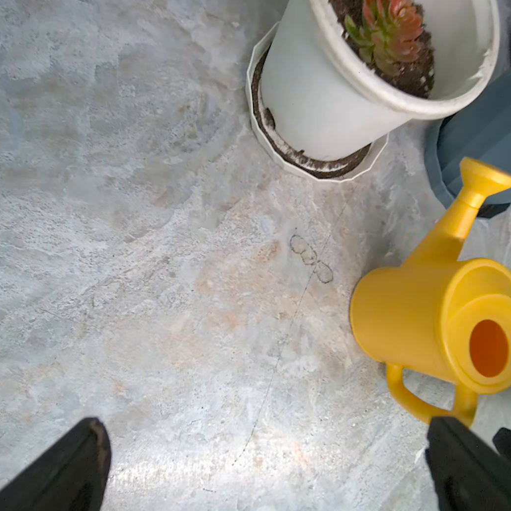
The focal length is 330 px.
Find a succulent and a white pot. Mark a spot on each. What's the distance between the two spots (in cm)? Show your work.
Succulent: at (384, 38), depth ≈ 25.9 cm
White pot: at (331, 105), depth ≈ 25.0 cm
Offset across the image ≈ 6.8 cm
Depth offset = 25.9 − 25.0 = 0.9 cm
Total distance = √(offset across the image² + depth offset²) = √(6.8² + 0.9²) = 6.9 cm
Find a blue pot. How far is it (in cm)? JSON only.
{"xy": [493, 131], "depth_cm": 32.2}
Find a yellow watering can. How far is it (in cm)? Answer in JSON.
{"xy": [440, 315], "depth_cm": 23.9}
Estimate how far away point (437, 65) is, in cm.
27.5
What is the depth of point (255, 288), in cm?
31.6
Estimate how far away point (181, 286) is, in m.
0.294
